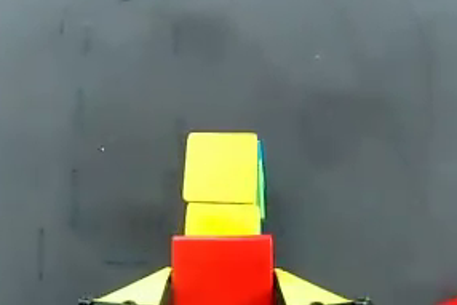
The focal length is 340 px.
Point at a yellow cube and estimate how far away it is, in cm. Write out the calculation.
Position in the image: (222, 162)
Opposite edges: (184, 168), (258, 168)
Apparent size = 258 - 184 = 74 px
Actual size ≈ 3.2 cm
Distance from the camera = focal length · actual size / apparent size = 340 · 3.2 / 74 = 14.7 cm
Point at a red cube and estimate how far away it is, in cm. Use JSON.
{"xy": [222, 275], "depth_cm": 10.2}
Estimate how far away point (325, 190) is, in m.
0.22
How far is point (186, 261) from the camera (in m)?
0.10
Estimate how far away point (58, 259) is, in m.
0.22
